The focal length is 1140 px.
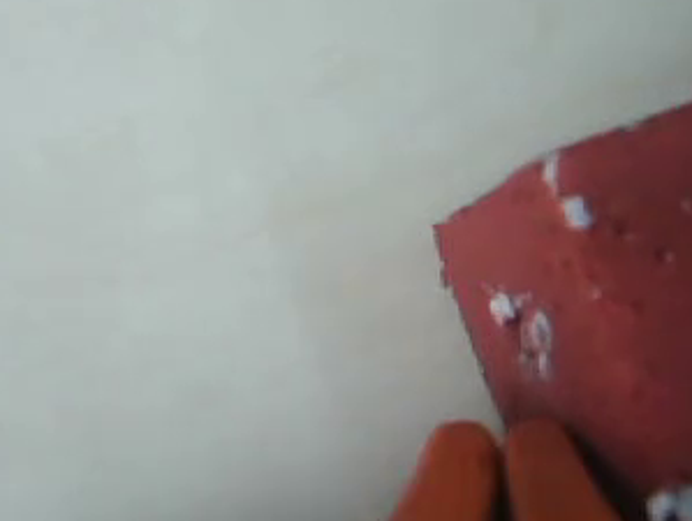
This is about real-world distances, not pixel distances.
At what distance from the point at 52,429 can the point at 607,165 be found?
2.94 inches

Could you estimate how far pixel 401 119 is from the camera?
0.149 metres

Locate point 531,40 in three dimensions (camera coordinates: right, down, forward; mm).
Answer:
(25, -30, 153)

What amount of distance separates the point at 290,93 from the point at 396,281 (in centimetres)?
2.8

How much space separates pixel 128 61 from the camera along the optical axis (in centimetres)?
14.5

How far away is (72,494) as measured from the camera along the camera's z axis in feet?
0.453

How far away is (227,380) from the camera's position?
142 millimetres

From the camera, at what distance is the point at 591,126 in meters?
0.153

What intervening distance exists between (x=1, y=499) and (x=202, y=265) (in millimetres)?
34

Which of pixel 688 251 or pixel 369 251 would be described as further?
pixel 369 251

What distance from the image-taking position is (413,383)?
145 millimetres

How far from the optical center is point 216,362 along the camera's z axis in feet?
0.466

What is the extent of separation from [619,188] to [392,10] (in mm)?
62

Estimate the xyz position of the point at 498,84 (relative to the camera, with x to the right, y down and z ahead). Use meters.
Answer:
(0.020, -0.024, 0.151)

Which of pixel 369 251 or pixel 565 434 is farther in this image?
pixel 369 251

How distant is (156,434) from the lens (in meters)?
0.140

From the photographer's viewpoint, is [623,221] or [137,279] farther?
[137,279]

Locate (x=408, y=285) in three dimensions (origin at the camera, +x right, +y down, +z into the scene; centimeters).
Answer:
(0.8, 0.3, 14.7)

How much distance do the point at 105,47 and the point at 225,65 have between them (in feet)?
0.047

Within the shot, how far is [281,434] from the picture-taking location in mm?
142

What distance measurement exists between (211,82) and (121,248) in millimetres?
24
